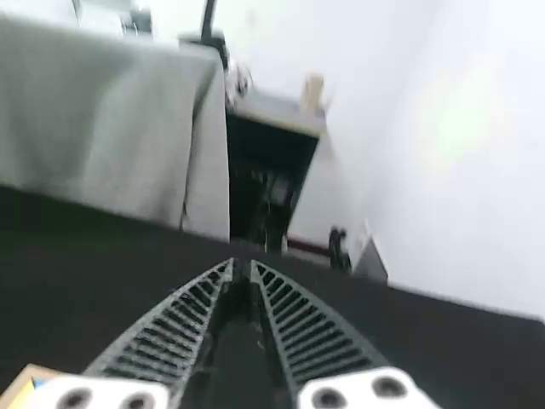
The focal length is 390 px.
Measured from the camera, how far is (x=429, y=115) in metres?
1.482

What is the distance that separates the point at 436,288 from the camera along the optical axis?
1.128 metres

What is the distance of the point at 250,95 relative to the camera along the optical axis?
1822mm

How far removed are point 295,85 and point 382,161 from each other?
56.6 centimetres

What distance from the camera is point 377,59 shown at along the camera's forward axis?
1763mm

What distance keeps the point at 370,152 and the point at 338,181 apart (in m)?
0.218

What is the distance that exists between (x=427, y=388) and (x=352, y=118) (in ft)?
5.349

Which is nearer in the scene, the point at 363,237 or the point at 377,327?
the point at 377,327

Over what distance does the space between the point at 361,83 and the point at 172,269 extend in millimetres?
1600

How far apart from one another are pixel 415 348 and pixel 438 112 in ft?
3.918

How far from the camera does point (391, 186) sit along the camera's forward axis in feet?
5.478

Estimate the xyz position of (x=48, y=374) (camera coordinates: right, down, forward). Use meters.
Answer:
(-0.174, 0.140, 0.308)

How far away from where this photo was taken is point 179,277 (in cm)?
44.9

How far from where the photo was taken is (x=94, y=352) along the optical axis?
33.9 cm

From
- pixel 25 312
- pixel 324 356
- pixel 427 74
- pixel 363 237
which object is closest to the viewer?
pixel 324 356

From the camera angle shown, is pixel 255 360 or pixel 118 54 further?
pixel 118 54

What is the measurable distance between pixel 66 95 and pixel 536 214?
3.018ft

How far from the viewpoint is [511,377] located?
42.5 centimetres

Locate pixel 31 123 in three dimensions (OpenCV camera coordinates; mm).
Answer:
(-338, -108, 558)

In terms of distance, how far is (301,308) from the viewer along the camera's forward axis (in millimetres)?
100

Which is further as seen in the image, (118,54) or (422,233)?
(422,233)

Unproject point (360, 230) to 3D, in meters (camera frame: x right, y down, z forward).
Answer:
(0.457, 0.157, 1.900)

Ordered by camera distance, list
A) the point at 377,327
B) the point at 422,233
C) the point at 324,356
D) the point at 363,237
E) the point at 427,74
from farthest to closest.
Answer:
the point at 363,237
the point at 427,74
the point at 422,233
the point at 377,327
the point at 324,356
